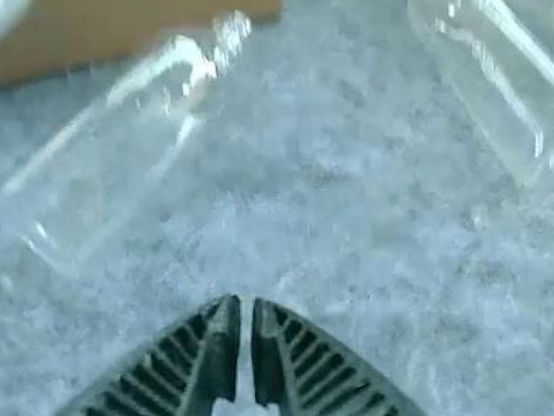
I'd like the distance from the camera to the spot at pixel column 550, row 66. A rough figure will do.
Approximately 24 cm

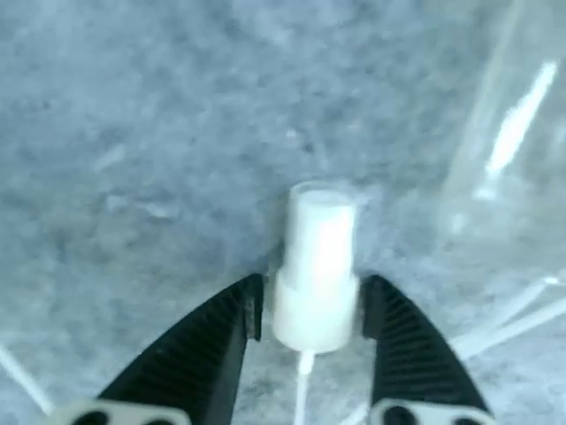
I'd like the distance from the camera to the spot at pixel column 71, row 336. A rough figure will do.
Approximately 13 cm

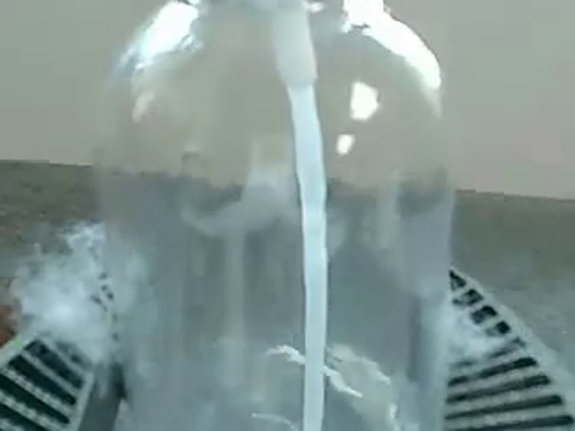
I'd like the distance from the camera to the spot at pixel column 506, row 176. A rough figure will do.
Approximately 55 cm

